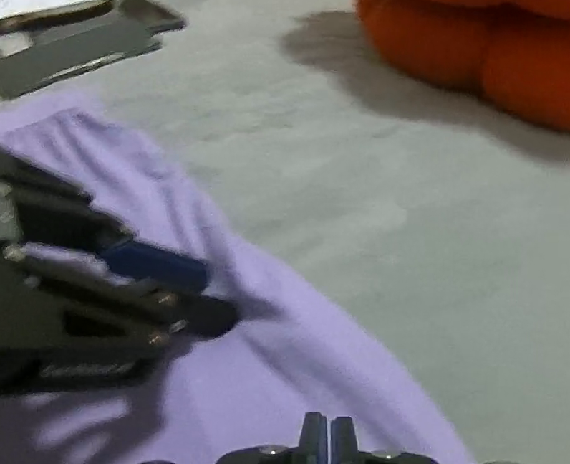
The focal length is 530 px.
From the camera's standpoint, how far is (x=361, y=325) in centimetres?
23.4

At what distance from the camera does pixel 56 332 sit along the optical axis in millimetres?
135

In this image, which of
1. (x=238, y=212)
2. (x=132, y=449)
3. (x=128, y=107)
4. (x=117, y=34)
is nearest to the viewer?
(x=132, y=449)

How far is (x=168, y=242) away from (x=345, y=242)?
92mm

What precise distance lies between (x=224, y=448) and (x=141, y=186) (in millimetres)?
163

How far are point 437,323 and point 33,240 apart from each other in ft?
0.596

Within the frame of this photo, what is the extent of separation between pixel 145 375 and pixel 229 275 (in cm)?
7.4

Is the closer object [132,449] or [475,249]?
[132,449]

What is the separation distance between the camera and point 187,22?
1.905 ft

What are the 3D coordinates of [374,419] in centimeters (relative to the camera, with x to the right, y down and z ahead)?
(3.2, 6.8, 18.4)

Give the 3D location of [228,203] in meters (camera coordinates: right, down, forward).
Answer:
(-0.032, -0.017, 0.300)

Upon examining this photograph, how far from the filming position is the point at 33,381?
13.0 centimetres

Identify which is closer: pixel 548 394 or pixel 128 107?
pixel 548 394

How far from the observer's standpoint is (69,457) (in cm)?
16.7

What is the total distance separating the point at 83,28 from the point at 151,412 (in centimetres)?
52.6

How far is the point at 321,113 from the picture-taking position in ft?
1.320

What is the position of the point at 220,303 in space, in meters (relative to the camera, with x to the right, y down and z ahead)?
(-0.027, 0.029, 0.216)

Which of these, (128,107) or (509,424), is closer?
(509,424)

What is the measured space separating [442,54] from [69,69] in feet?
1.112

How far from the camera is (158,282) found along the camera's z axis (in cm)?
20.0

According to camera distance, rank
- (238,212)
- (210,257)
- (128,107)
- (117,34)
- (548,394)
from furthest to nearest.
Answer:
(117,34) > (128,107) > (238,212) > (210,257) > (548,394)

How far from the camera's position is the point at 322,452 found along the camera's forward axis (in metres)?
0.106

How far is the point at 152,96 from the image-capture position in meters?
0.409
